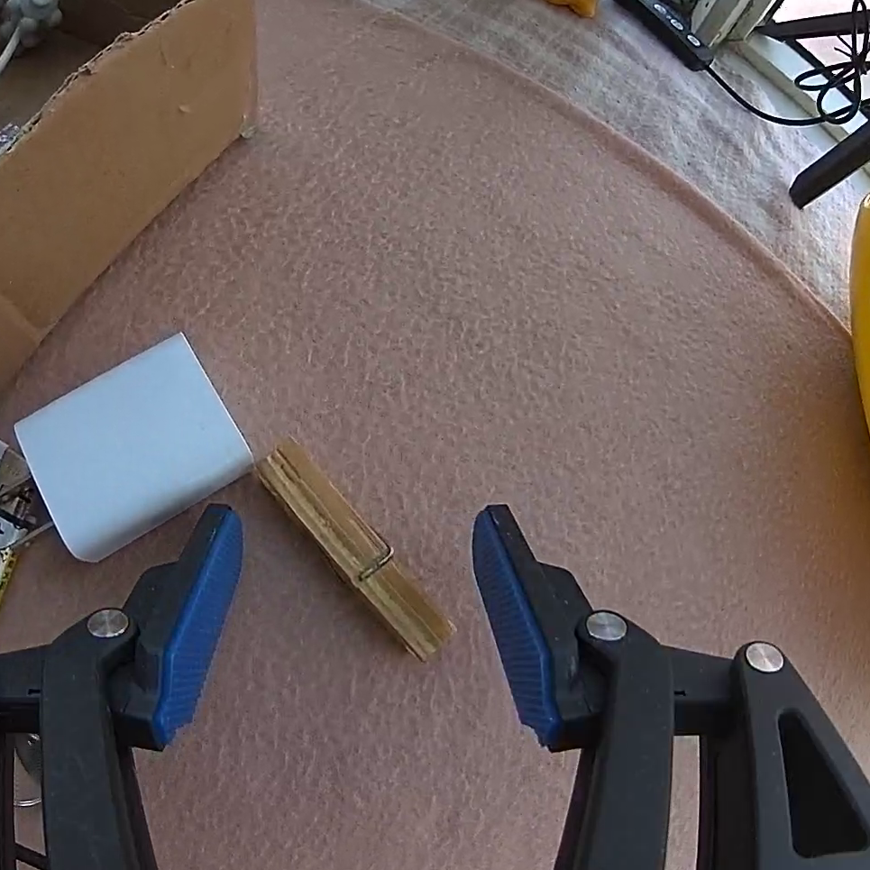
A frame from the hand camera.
Q: Would you mind estimating how wide the wooden clothespin is, in inches? Tell me briefly.
A: About 0.5 inches, judging by the image.
